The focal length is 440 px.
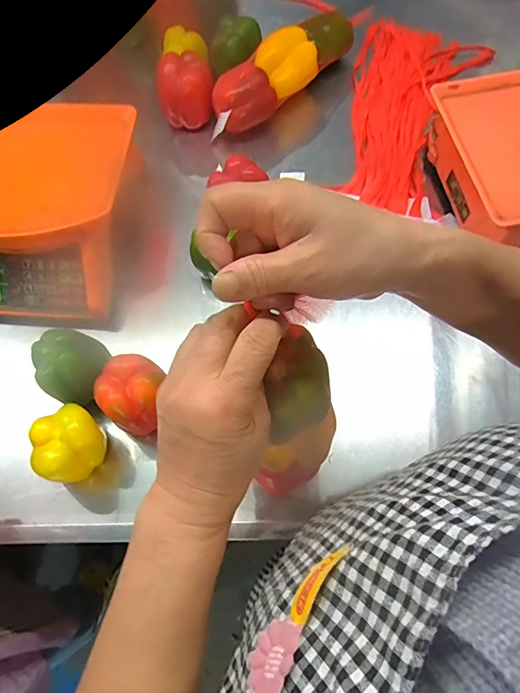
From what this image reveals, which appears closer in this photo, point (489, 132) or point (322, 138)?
point (489, 132)

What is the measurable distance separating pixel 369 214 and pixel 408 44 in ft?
2.620

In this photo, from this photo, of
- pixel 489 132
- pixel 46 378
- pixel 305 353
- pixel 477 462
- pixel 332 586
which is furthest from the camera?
pixel 489 132

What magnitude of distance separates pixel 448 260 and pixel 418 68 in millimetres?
725

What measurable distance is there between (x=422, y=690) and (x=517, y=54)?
1145 millimetres

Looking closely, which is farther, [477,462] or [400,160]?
[400,160]

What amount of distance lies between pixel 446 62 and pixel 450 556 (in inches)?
36.59

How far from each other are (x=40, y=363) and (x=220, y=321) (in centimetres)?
33.1

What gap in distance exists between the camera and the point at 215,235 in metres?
0.243

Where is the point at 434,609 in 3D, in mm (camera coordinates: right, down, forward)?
(62, 93, 153)

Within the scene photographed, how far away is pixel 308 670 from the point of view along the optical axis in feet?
0.595

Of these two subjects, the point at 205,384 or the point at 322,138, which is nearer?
the point at 205,384

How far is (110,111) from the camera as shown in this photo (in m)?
0.623

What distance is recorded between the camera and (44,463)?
0.463 m

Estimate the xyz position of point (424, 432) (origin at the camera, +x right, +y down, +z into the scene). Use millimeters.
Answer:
(198, 103, 523)

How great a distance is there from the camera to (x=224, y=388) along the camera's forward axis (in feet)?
0.763

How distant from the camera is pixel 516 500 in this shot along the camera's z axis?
0.191 m

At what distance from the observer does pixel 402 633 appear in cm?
15.8

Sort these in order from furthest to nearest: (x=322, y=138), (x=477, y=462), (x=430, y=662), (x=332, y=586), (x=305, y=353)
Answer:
(x=322, y=138) → (x=305, y=353) → (x=477, y=462) → (x=332, y=586) → (x=430, y=662)

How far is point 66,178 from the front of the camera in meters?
0.594

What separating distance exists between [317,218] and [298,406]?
0.130 meters

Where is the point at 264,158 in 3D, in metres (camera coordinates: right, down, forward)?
(0.007, -0.317, 0.745)

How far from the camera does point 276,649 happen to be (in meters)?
0.198
